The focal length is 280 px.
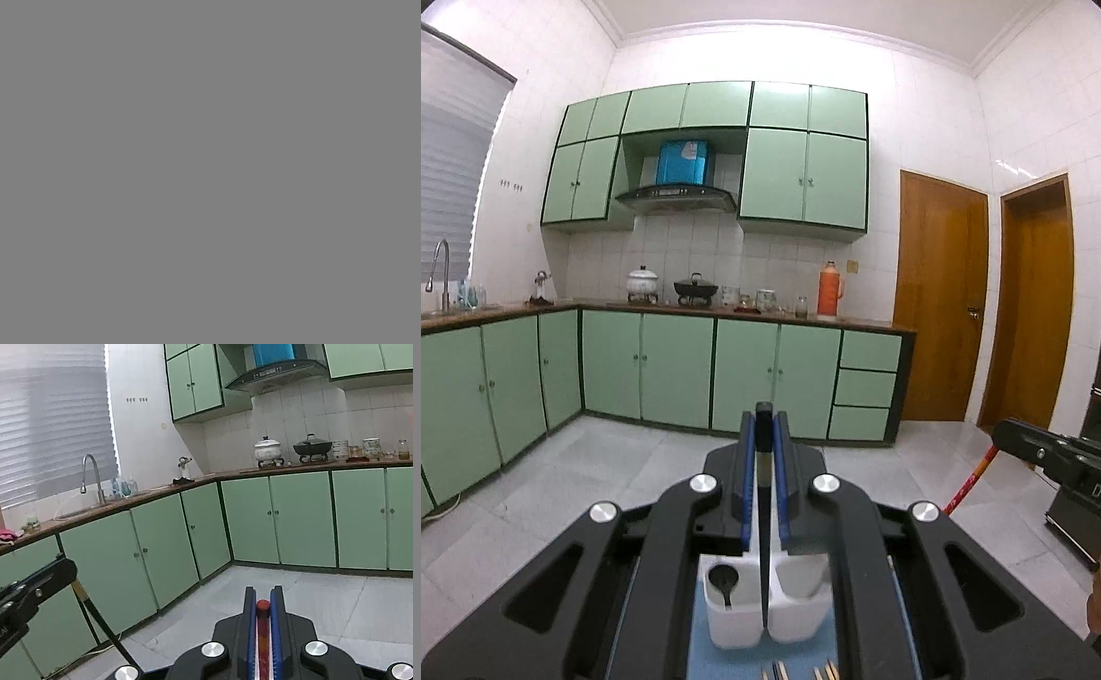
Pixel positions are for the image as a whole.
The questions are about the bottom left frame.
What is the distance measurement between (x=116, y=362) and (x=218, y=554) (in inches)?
75.18

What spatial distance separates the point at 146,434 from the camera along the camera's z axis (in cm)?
241.5

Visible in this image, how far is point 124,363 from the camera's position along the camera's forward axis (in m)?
2.189

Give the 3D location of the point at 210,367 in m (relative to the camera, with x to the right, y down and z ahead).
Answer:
(-0.013, -1.241, 2.185)

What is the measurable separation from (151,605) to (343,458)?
1614 mm

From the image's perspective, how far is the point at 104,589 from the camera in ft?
4.965

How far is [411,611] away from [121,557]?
5.532 feet

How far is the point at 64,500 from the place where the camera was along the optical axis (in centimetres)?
185.4

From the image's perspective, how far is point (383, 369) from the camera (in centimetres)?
132.3

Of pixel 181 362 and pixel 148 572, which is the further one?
pixel 181 362

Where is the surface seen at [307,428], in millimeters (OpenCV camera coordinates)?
(839, -727, 2215)

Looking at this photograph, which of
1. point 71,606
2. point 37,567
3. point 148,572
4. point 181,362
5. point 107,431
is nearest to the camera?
point 37,567

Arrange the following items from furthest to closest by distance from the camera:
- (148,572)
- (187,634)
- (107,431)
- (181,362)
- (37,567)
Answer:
(181,362) → (107,431) → (148,572) → (187,634) → (37,567)

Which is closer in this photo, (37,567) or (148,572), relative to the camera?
(37,567)

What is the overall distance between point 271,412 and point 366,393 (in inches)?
34.51

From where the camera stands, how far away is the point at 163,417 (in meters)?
2.553

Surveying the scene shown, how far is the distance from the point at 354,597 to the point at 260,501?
0.988 metres

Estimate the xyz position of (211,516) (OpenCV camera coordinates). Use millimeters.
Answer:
(40, 33, 2245)

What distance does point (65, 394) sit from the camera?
1.824 metres

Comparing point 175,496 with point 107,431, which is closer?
point 175,496

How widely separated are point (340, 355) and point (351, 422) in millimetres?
642

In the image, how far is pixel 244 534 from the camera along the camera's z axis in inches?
89.35

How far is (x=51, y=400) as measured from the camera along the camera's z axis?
68.78 inches
